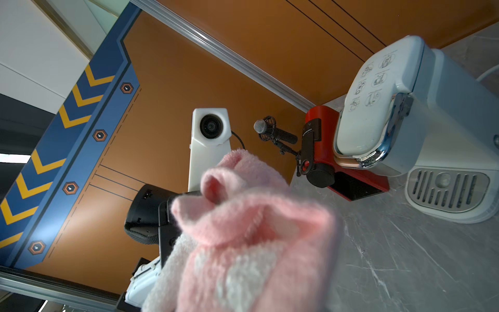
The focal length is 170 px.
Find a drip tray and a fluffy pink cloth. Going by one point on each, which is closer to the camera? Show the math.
Drip tray: pixel (449, 191), depth ≈ 30.4 cm
Fluffy pink cloth: pixel (278, 275), depth ≈ 5.6 cm
Depths: 5.6 < 30.4
Closer to the camera: fluffy pink cloth
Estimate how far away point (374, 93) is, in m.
0.255
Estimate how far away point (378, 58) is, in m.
0.280
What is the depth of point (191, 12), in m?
0.689
